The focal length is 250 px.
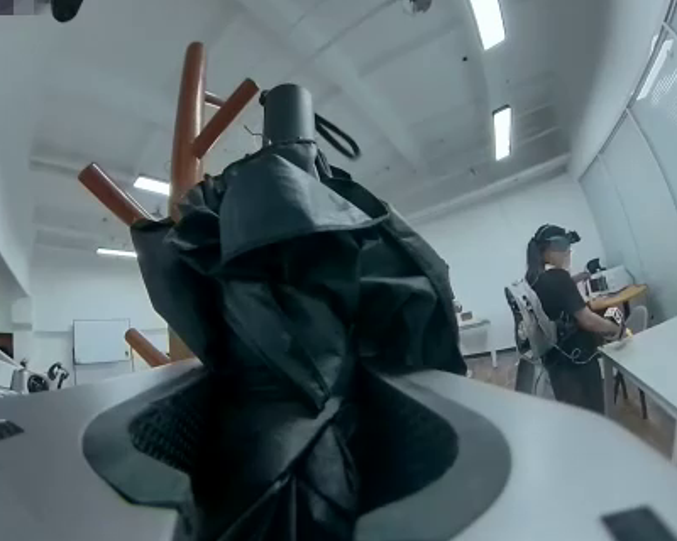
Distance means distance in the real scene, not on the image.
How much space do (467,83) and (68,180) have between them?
6.155 metres

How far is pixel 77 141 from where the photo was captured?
192.2cm

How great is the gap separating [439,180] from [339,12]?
12.644 feet

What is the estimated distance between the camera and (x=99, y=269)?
149.55 inches

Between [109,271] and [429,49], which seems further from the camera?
[109,271]

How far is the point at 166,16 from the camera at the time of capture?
125.5cm

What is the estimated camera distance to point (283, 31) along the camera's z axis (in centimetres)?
185.3

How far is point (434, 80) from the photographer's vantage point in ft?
9.840

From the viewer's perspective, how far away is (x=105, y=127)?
1974 mm

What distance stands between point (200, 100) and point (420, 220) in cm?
590.2

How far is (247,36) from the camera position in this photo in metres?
1.802

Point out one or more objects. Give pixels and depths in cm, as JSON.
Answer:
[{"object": "stand", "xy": [192, 119], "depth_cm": 21.4}]

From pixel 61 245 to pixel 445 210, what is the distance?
799.4cm

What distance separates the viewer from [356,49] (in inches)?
92.56

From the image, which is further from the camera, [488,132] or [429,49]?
[488,132]

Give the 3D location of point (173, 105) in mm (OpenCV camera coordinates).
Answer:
(-1906, -1925, 2194)

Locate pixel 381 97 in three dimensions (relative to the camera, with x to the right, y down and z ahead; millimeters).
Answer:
(710, -2453, 3179)
